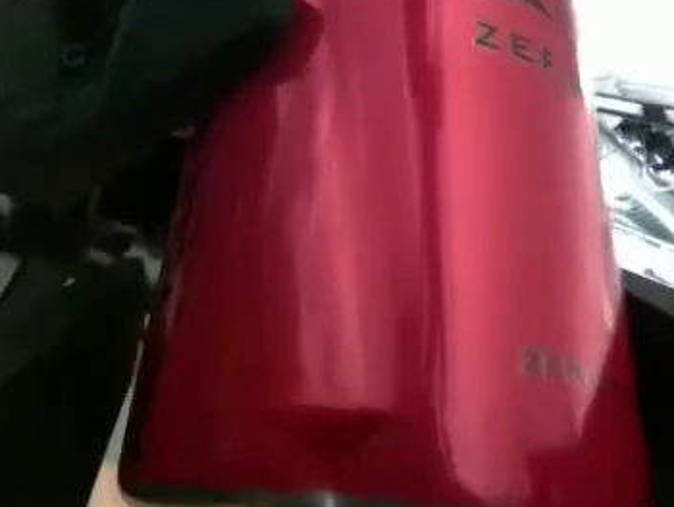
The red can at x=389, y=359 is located 4.1 cm from the end effector's fingertips.
